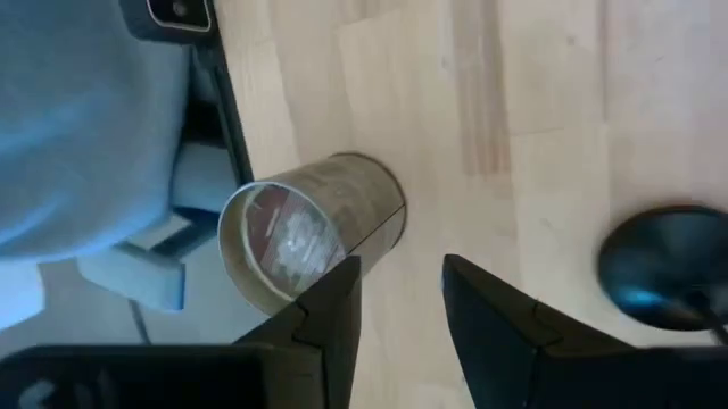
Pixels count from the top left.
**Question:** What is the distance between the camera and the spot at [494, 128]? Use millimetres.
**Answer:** 197 millimetres

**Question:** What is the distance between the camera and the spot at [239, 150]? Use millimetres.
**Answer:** 273 millimetres

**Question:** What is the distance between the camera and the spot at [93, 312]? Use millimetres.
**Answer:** 1786 millimetres

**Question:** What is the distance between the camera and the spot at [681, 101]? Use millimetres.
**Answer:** 162 millimetres

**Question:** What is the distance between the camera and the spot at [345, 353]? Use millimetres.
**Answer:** 77 millimetres

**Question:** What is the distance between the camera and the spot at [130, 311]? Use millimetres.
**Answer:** 1670 millimetres

